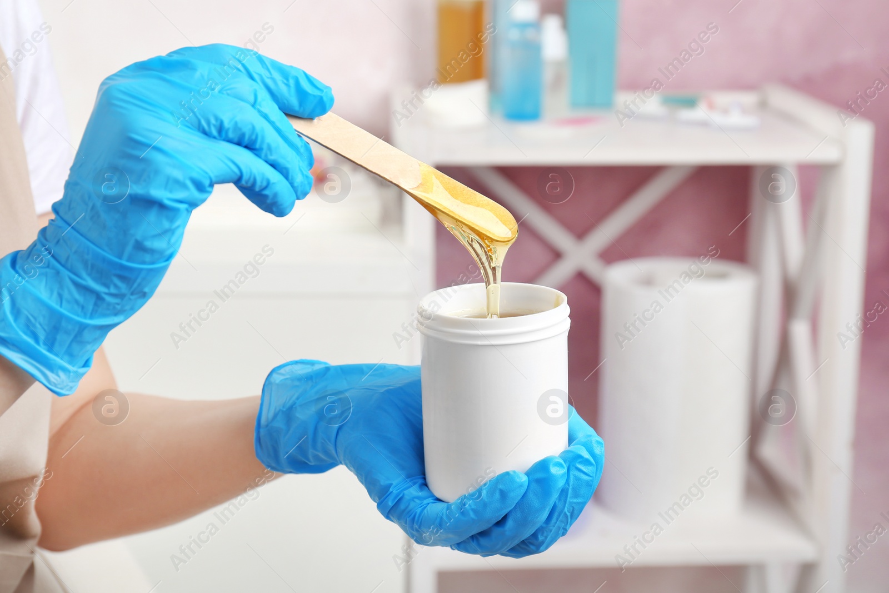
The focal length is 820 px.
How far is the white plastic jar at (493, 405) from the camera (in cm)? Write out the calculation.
Edges: (451, 286), (451, 502)
Real span ≈ 15.2 cm
Apparent span = 502 - 286 = 216 px
Depth = focal length * real span / apparent span = 820 * 15.2 / 216 = 57.7 cm
